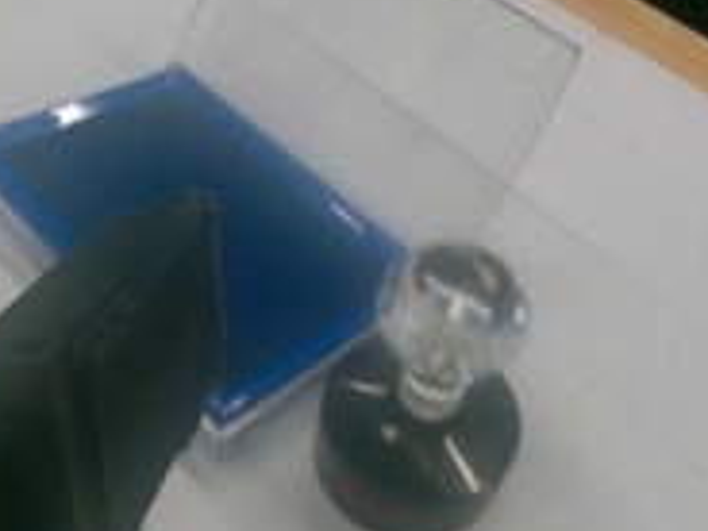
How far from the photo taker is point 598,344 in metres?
0.28

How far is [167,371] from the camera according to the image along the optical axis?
0.09 metres

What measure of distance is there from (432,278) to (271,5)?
156mm

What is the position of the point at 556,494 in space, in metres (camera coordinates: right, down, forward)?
(0.057, 0.064, 0.234)

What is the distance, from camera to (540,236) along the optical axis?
1.011 ft

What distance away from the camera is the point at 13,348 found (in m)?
0.07

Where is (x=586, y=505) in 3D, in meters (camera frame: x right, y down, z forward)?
(0.066, 0.067, 0.233)

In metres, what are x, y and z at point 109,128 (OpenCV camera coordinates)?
(-0.081, -0.046, 0.290)

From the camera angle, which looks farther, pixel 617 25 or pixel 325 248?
pixel 617 25

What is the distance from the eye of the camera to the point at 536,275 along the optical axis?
294 mm

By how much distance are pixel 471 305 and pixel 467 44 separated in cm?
11.1

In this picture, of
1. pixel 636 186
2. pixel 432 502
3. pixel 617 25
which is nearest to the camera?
pixel 432 502

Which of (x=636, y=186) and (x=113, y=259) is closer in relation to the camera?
(x=113, y=259)

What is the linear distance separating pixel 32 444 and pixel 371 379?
0.509 ft

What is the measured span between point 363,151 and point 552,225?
81mm

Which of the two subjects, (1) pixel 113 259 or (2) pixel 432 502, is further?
(2) pixel 432 502

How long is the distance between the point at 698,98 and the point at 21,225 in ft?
1.02

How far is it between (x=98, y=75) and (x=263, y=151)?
0.09m

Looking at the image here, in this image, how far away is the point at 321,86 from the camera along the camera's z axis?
29.1 centimetres

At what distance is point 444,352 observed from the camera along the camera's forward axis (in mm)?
178

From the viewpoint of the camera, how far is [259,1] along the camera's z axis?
29.7 cm

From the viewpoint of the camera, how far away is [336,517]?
0.725 feet

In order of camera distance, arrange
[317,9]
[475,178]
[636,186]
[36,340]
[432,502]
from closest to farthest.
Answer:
[36,340] < [432,502] < [475,178] < [317,9] < [636,186]
